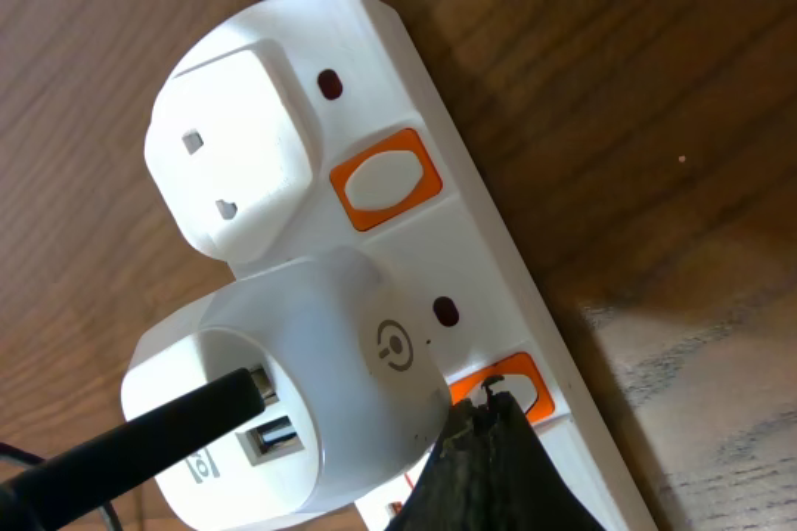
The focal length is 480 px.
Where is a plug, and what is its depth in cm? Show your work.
Pixel: (228, 160)
Endpoints: (185, 71), (273, 239)
Span in the image = √((273 − 185)² + (239 − 71)²) = 190 px
Real span ≈ 4.4 cm
Depth = focal length × real span ÷ span in the image = 480 × 4.4 ÷ 190 = 11.1 cm
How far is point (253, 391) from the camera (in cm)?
7.7
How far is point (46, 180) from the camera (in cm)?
18.7
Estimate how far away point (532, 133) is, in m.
0.111
